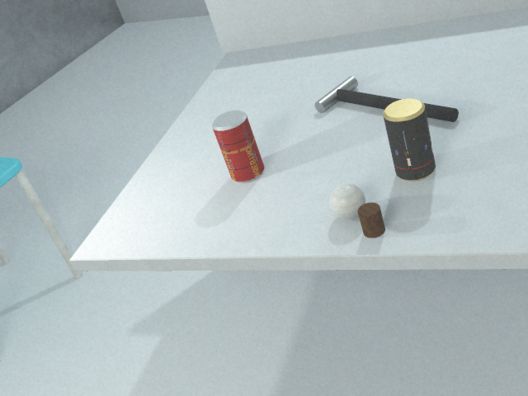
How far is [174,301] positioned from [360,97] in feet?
3.102

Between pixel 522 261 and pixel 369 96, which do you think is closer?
pixel 522 261

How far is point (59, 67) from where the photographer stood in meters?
4.120

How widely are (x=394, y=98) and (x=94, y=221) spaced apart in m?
1.533

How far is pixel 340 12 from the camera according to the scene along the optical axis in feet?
5.488

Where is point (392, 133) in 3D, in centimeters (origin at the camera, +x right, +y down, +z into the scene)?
(20.3, -10.2, 107.5)

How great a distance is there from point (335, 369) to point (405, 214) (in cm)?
69.7

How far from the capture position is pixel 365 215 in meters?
1.008

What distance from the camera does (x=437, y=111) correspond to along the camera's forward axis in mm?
1232

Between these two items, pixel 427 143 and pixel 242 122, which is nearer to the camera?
pixel 427 143

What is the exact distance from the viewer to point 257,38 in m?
1.785

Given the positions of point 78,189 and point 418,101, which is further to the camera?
point 78,189

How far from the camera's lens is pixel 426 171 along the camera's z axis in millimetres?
1104

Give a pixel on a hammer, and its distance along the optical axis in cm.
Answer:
(375, 101), 133.3 cm

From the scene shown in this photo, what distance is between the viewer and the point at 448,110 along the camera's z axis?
1.219m

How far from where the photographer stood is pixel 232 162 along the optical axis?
1.241 meters

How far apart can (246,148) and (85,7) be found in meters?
3.399

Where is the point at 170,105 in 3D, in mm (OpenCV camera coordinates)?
(-442, -438, 3210)
